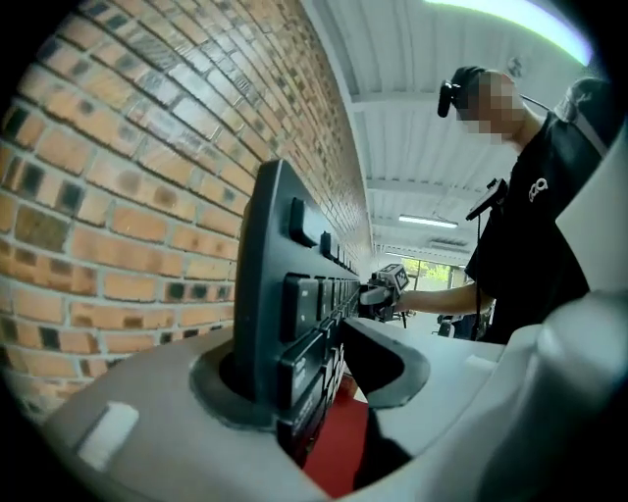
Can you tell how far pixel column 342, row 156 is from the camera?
1.059 m
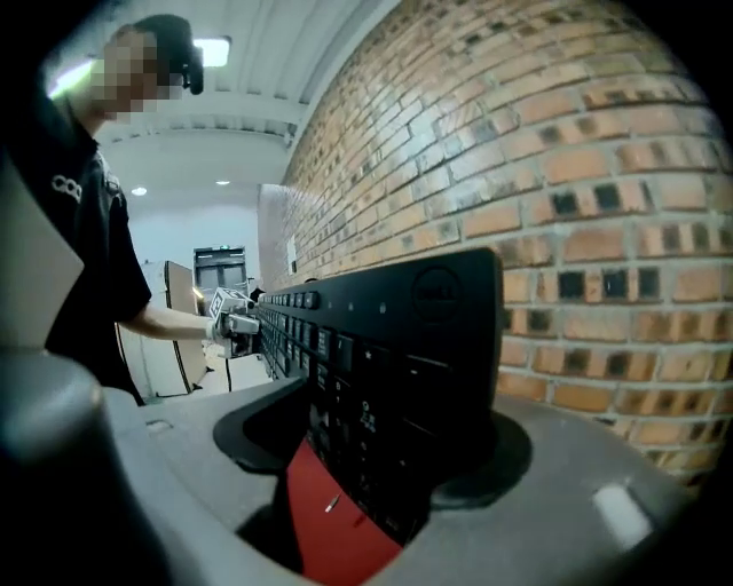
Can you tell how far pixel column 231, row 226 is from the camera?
3.707 m
